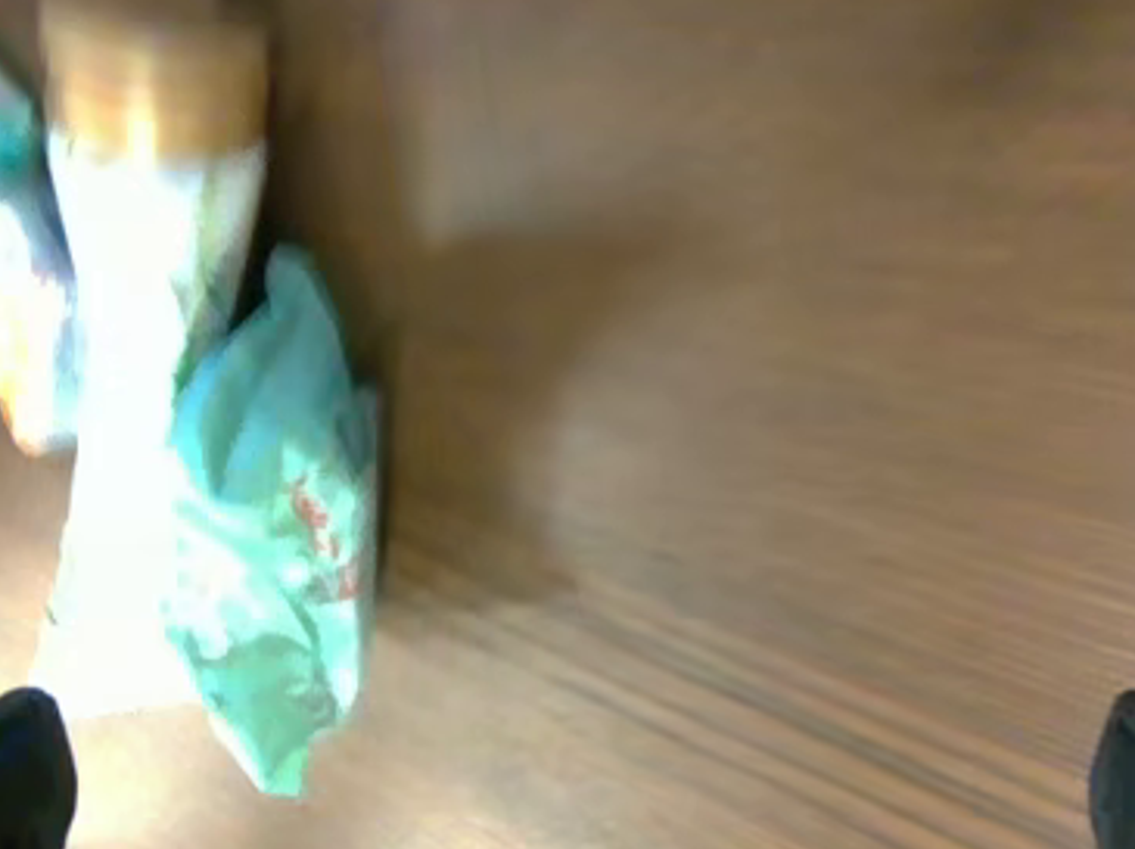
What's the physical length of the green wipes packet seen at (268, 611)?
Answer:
Approx. 13.6 centimeters.
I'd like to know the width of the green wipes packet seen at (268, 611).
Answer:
Approx. 4.6 centimeters.
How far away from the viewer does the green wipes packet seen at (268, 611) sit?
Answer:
Approx. 24.4 centimeters.
